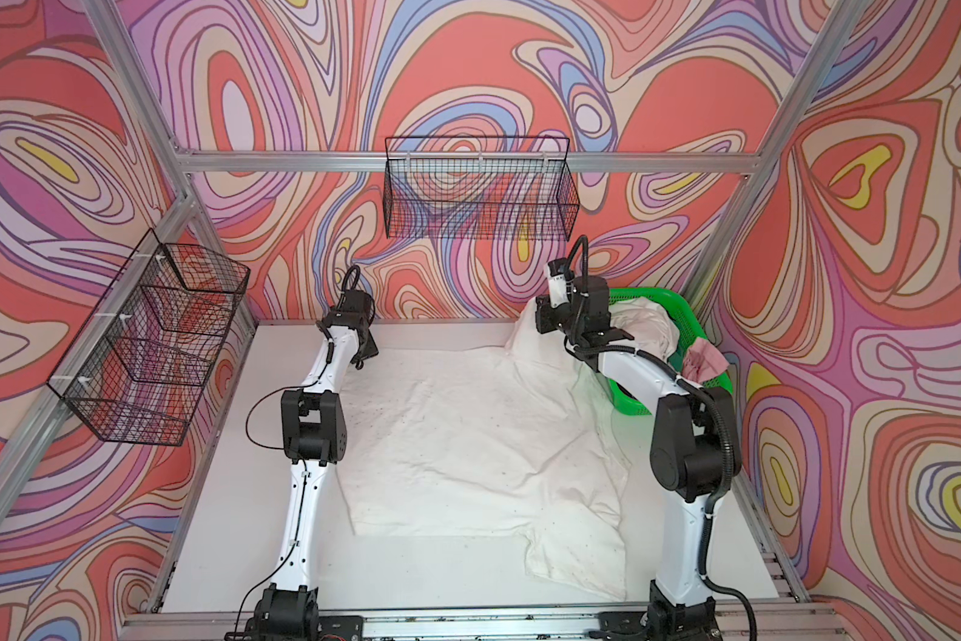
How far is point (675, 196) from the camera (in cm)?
101.7
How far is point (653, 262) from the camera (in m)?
1.16
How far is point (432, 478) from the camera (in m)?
0.93
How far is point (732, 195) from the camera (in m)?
1.01
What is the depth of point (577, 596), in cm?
79.2
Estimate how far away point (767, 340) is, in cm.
92.7
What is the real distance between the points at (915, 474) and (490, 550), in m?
0.66
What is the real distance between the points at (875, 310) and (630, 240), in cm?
50.9
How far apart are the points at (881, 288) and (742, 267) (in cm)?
35.7
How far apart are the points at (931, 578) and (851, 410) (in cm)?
25.0
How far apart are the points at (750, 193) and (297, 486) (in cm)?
110.4
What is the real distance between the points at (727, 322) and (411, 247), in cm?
78.5
